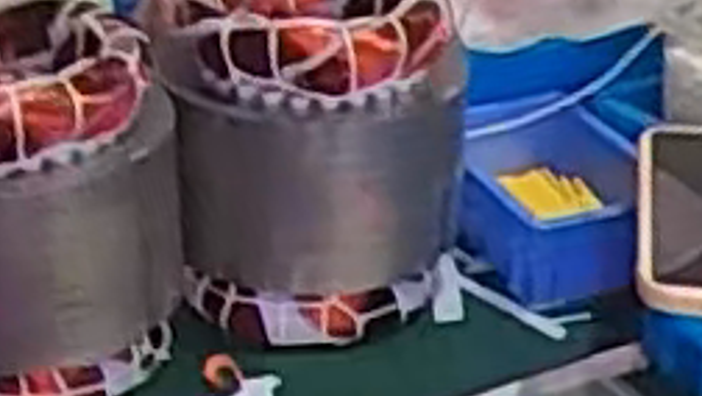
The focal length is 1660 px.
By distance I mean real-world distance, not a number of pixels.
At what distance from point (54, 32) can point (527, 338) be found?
279mm

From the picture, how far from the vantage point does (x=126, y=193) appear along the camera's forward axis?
2.365 feet

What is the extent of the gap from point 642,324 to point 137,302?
25.5 centimetres

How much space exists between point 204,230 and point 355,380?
10.7 cm

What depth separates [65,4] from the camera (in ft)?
2.608

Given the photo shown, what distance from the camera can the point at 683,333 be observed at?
2.535 ft

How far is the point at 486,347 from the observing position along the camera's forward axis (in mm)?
836

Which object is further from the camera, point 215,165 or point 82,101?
point 215,165

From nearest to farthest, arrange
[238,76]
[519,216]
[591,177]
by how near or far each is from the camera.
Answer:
[238,76], [519,216], [591,177]

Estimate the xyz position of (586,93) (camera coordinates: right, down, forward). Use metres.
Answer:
(0.136, -0.060, 0.963)

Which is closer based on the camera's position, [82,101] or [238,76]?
[82,101]

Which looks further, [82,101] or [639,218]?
[639,218]

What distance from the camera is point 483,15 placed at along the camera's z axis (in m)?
0.932

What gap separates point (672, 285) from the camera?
73.1 cm

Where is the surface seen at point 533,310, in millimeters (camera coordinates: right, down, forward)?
(95, 59, 859)

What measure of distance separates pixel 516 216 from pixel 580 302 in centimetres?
6.2

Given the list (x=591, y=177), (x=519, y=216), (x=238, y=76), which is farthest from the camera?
(x=591, y=177)

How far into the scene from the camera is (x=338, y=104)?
2.596ft

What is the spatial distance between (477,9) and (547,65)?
58 mm

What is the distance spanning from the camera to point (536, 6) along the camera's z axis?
3.101 ft

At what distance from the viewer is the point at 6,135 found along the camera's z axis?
710 mm

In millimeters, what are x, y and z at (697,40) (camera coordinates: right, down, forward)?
(199, -90, 956)
